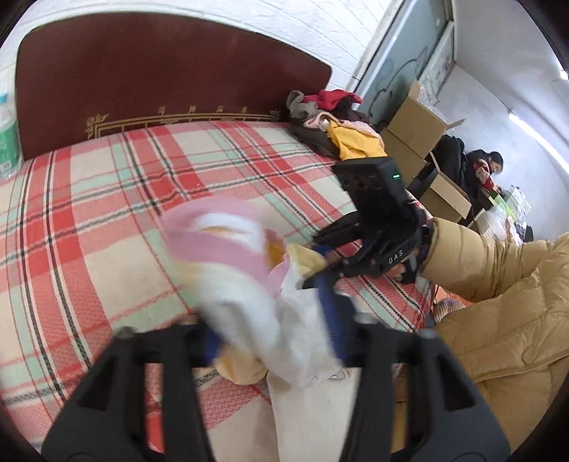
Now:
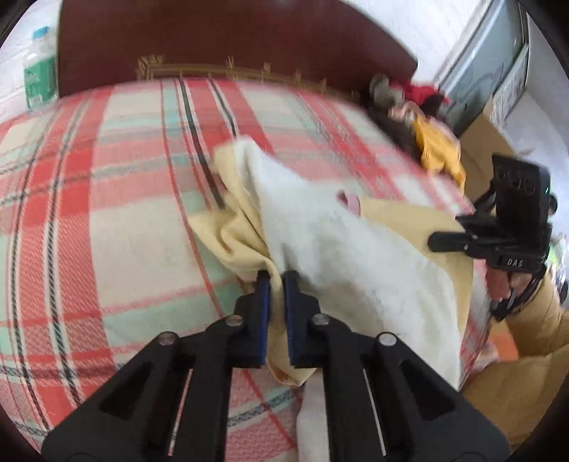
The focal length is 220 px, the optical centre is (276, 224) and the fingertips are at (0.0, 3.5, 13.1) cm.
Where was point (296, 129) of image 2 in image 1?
[222, 162]
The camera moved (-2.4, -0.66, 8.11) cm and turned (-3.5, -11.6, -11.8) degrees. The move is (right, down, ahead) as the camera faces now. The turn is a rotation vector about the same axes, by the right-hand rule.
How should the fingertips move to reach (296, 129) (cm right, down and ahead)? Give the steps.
In image 1: (222, 162)
Lens distortion: too large to triangulate
Depth by eye ≈ 30.7 cm
Right of the camera ≈ 2.9 cm
Down from the camera ≈ -14.2 cm
Offset = (right, down, depth) - fingertips = (2.9, -14.2, 30.7) - (0.0, 3.5, 13.1) = (2.9, -17.7, 17.6) cm
Between the fingers? no
